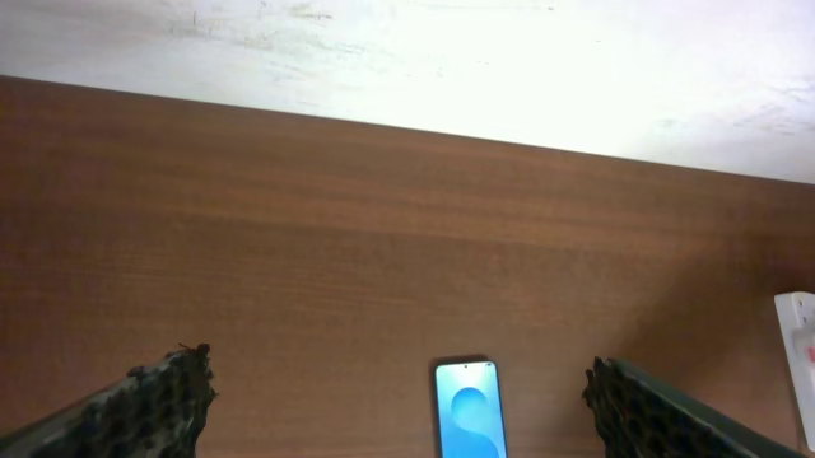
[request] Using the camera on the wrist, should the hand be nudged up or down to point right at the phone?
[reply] Down.
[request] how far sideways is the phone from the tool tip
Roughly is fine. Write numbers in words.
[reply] Right sixty-eight millimetres.
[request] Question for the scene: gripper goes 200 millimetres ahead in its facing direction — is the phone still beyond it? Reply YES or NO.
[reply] YES.
